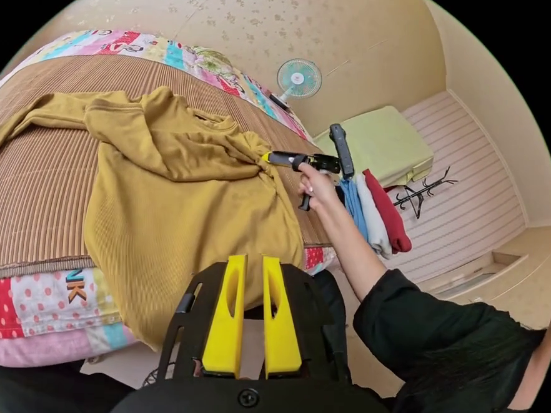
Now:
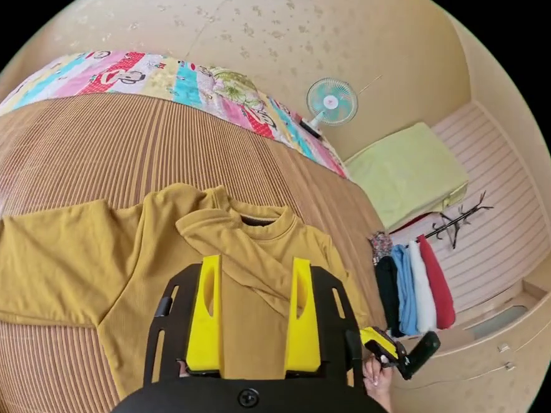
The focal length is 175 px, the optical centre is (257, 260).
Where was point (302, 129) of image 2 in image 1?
[270, 100]
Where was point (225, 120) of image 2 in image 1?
[202, 81]
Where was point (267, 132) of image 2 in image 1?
[235, 93]
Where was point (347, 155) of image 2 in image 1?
[315, 133]
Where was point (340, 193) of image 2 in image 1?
[297, 144]
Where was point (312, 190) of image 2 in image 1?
[267, 131]
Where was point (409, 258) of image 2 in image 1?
[355, 185]
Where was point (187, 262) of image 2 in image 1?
[166, 126]
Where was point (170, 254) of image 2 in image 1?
[157, 119]
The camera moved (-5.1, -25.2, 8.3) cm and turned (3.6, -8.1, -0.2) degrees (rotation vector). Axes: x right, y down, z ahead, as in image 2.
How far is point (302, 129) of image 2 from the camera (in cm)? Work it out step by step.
Match in image 1: (270, 100)
Lens distortion: too large to triangulate
Depth by eye ~ 89.3 cm
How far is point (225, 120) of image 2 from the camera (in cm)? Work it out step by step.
Match in image 1: (202, 81)
Lens distortion: too large to triangulate
Depth by eye ~ 44.0 cm
